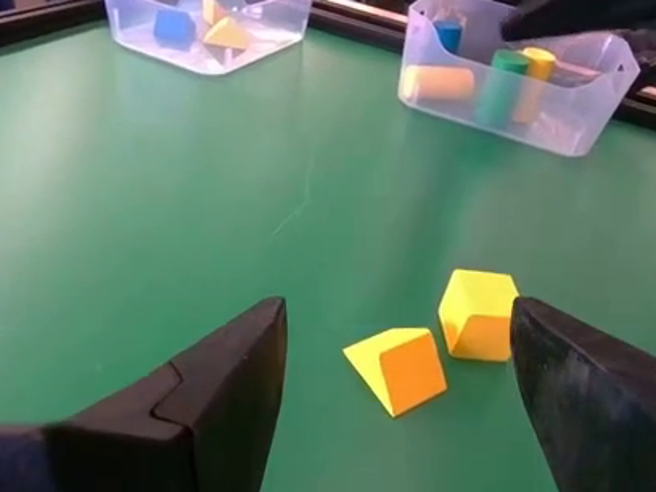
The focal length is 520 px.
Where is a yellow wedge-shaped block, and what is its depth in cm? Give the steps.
Location: (394, 359)
Edge pixels: (382, 333), (418, 403)
Size in pixels = sqrt((418 - 382)**2 + (403 - 333)**2) = 79 px
True size ~ 3.3 cm
Depth = focal length * true size / size in pixels = 520 * 3.3 / 79 = 21.7 cm
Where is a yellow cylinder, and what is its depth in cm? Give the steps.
Location: (430, 82)
Edge pixels: (401, 83), (473, 83)
Size in pixels = 473 - 401 = 72 px
True size ~ 6.6 cm
Depth = focal length * true size / size in pixels = 520 * 6.6 / 72 = 47.7 cm
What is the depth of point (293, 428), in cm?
20.5
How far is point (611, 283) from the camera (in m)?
0.320
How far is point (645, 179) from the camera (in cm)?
45.0
